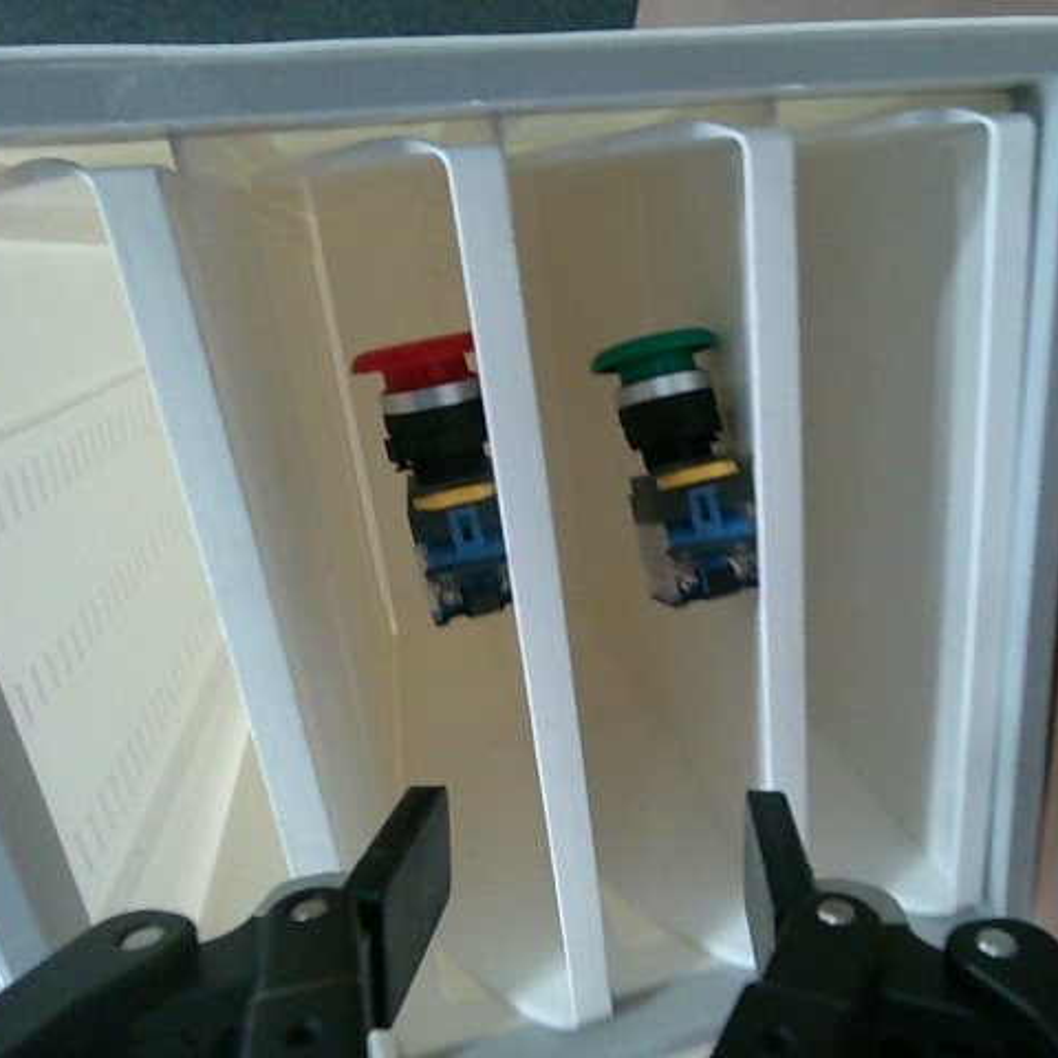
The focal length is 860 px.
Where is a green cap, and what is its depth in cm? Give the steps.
Position in the image: (655, 353)
Endpoints: (591, 370), (716, 341)
Apparent size = sqrt((716 - 591)**2 + (370 - 341)**2) = 128 px
Real size ~ 3.7 cm
Depth = focal length * real size / apparent size = 860 * 3.7 / 128 = 24.9 cm
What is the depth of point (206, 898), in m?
0.30
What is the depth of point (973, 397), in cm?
24.0
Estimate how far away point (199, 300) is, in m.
0.17
